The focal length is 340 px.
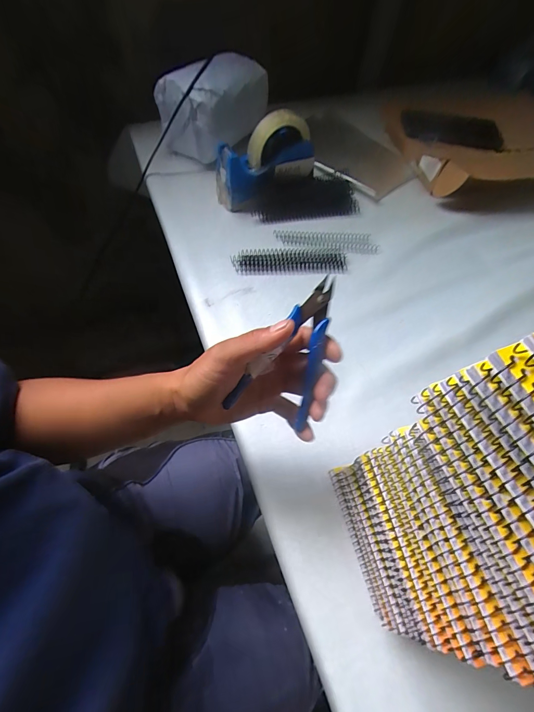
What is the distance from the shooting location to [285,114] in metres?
0.493

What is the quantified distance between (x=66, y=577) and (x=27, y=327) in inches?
44.55

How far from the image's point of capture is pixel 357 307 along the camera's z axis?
1.550ft

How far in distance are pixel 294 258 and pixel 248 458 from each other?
0.995 ft

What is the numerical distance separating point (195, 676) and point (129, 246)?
3.119 ft

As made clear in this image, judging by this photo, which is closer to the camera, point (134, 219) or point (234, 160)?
point (234, 160)

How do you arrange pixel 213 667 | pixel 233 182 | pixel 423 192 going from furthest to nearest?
1. pixel 423 192
2. pixel 233 182
3. pixel 213 667

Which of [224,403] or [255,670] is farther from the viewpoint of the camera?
[255,670]

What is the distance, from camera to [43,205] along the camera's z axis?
2.767 feet

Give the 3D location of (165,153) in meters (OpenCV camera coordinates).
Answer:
(-0.189, -0.377, 0.632)

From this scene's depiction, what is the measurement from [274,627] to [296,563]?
17.0cm

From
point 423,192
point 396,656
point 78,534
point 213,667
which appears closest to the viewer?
point 78,534

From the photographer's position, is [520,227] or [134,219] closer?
[520,227]

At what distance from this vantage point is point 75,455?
0.327 metres

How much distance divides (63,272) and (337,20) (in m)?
0.914

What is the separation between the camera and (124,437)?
1.038ft

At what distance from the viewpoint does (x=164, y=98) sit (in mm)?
553

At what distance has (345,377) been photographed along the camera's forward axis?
42.9cm

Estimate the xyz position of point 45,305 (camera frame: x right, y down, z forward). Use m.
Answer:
(-0.705, -0.162, 1.083)

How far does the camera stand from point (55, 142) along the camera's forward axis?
0.704m

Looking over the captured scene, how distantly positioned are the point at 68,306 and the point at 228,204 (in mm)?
793

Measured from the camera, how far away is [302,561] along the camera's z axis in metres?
0.331

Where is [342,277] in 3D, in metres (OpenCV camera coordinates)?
(0.114, -0.118, 0.512)
